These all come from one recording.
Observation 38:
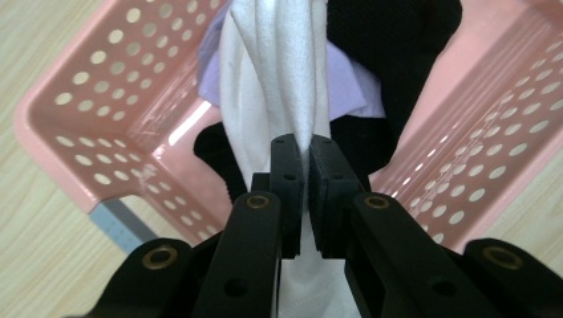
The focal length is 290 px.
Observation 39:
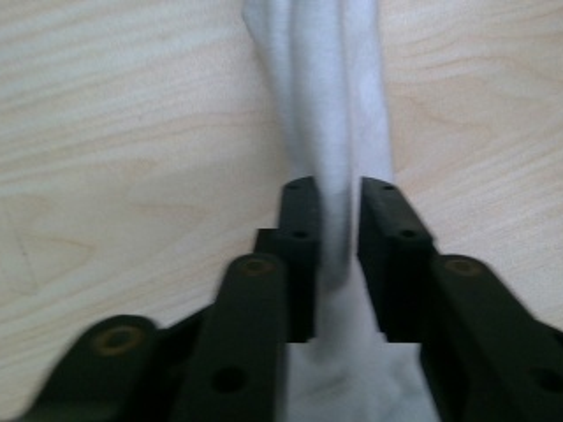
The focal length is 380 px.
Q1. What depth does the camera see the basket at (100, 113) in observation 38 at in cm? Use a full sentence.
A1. In camera coordinates, the basket at (100, 113) in observation 38 has a depth of 19.0cm.

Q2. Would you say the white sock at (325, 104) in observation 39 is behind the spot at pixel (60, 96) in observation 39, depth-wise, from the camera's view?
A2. No.

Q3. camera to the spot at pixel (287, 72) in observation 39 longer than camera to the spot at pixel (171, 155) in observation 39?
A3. No.

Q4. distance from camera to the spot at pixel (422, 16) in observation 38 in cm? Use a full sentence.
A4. From the look of it, the spot at pixel (422, 16) in observation 38 is 20.4cm from the camera.

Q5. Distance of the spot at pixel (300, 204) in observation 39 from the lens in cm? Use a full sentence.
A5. The camera is separated from the spot at pixel (300, 204) in observation 39 by 9.4cm.

